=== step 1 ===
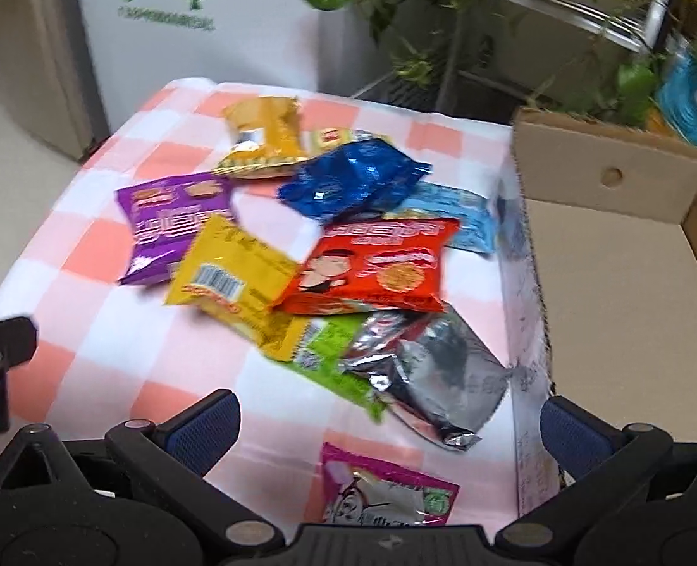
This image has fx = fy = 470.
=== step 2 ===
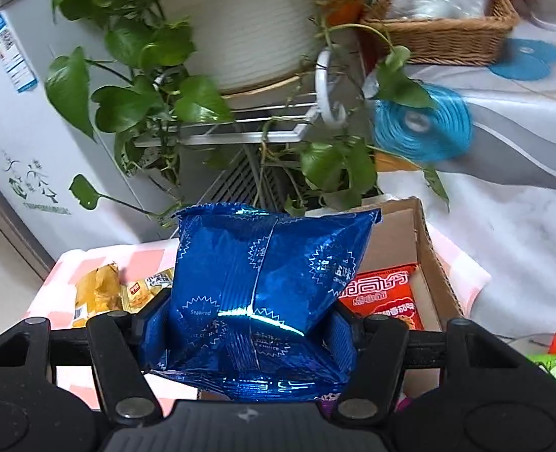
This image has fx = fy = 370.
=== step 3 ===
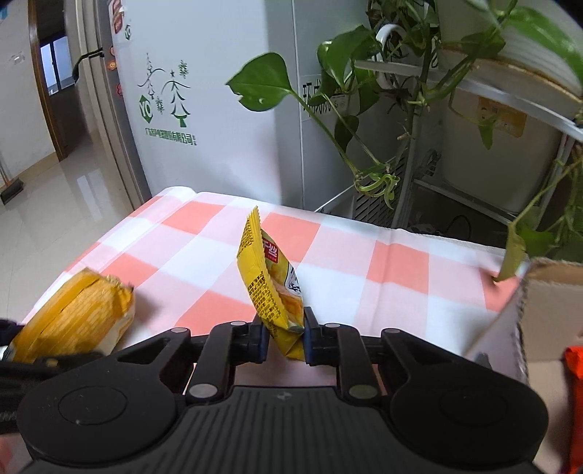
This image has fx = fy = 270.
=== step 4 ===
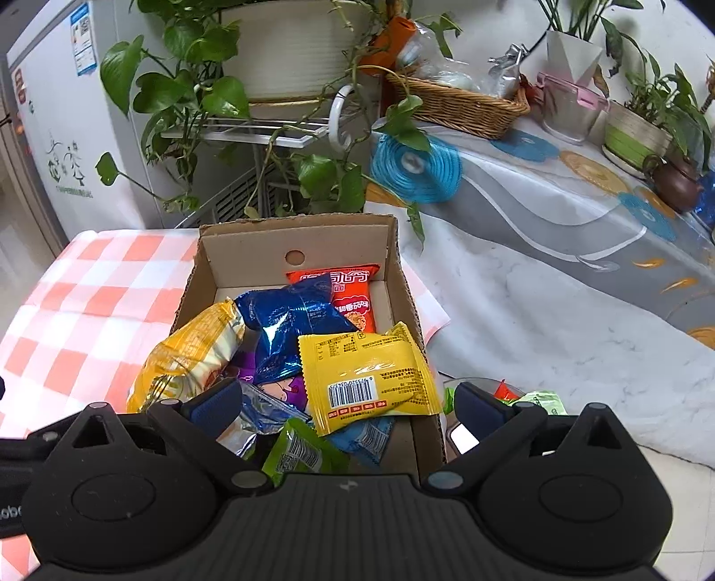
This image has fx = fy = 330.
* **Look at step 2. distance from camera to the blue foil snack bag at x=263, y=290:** 11.6 cm
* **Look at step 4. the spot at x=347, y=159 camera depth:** 37.0 cm
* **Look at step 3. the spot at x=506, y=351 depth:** 8.6 cm
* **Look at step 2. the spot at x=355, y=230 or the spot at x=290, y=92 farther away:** the spot at x=290, y=92
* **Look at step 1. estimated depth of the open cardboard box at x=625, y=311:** 28.4 cm
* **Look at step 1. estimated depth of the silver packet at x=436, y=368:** 23.1 cm
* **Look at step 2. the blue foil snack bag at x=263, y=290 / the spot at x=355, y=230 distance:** 3.8 cm
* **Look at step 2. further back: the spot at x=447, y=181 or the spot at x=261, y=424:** the spot at x=447, y=181
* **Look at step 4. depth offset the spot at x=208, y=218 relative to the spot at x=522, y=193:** 27.5 cm
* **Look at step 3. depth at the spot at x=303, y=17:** 18.8 cm
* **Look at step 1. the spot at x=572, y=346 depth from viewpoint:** 26.7 cm
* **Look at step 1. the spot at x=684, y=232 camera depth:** 33.3 cm
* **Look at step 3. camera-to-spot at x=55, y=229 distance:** 88.6 cm
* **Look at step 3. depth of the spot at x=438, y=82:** 13.7 cm
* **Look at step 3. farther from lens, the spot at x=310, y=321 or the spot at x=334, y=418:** the spot at x=310, y=321
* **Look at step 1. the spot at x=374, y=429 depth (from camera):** 24.1 cm
